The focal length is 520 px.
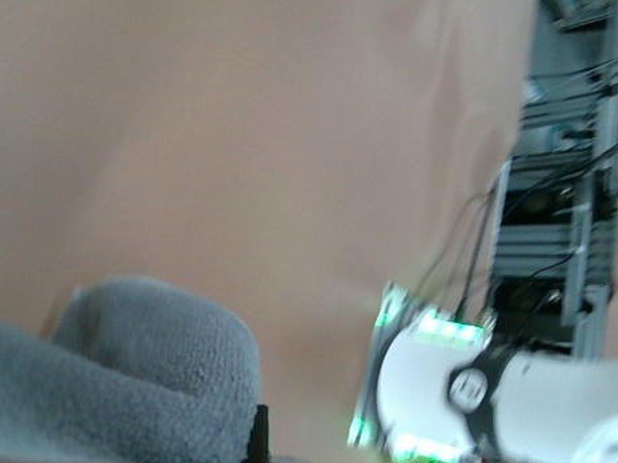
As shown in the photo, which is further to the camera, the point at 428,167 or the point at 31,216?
the point at 428,167

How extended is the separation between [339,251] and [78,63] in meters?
0.334

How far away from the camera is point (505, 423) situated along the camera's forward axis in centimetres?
54.0

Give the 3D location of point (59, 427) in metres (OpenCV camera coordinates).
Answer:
(-0.065, 0.051, 0.131)

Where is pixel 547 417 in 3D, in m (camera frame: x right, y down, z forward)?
(0.229, 0.180, 0.514)

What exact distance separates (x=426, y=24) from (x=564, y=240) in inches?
43.13

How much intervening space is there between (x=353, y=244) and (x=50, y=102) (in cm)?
36.2

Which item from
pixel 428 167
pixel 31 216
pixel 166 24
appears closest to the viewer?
pixel 31 216

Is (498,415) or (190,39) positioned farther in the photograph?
(498,415)

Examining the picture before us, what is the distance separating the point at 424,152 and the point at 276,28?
29.1cm

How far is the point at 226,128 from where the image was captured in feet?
1.596

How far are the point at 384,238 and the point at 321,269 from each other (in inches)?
4.76

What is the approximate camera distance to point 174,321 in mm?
151

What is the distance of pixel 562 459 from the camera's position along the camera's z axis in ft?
1.661

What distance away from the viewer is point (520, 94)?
964 mm

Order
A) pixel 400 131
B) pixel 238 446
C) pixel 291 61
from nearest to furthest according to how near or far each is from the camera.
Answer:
pixel 238 446 < pixel 291 61 < pixel 400 131

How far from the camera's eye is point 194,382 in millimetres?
135

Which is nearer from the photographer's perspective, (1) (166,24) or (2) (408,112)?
(1) (166,24)

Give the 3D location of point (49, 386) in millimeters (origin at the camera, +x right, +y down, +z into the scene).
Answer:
(-70, 42, 135)

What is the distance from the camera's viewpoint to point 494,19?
89.9 cm

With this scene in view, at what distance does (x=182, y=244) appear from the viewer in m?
0.448

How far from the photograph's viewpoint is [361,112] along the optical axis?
633 millimetres

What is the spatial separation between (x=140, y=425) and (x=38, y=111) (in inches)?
12.35
